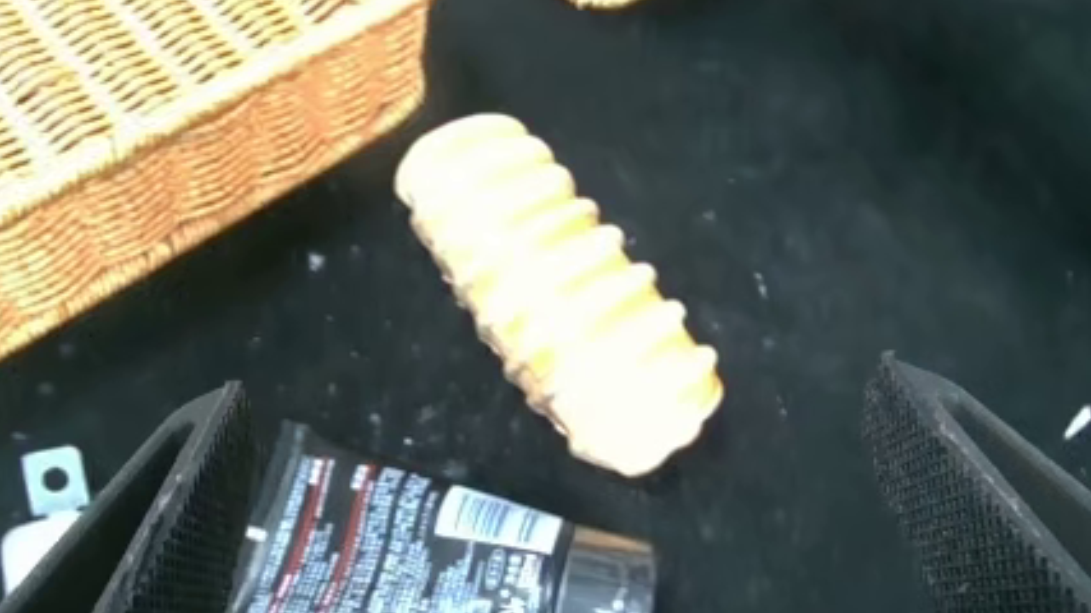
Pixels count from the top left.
In the real scene, the ridged bread roll at <614, 374> and the black tube at <397, 568> are separated by 9.5 centimeters, point to point.
The ridged bread roll at <614, 374> has a width of 6.1 centimeters.
The maximum extent of the ridged bread roll at <614, 374> is roughly 14.3 centimeters.
